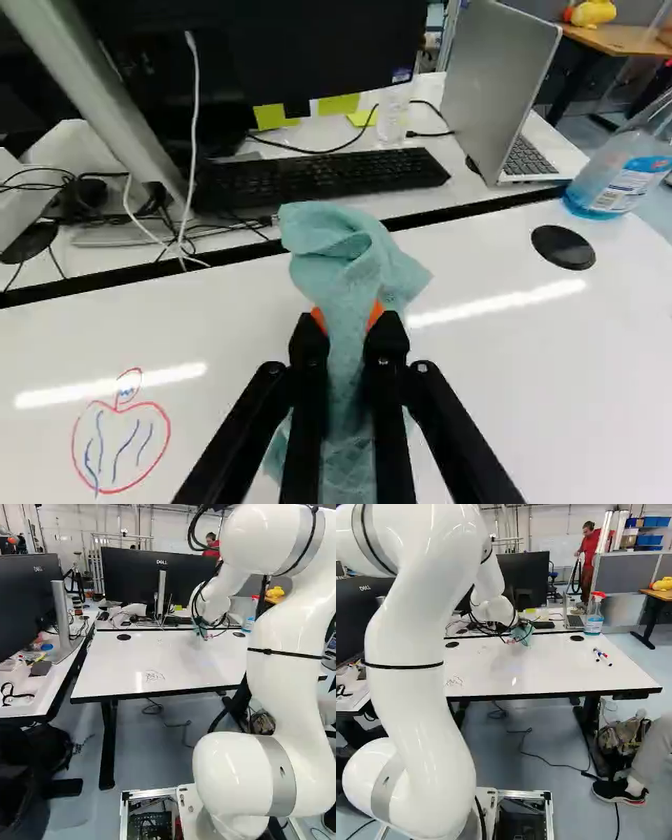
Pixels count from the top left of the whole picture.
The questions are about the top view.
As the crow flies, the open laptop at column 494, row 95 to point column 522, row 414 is 0.466 m.
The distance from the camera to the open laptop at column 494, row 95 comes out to 0.411 m.
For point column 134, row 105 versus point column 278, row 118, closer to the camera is point column 134, row 105.
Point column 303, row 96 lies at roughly 0.373 m from the camera.
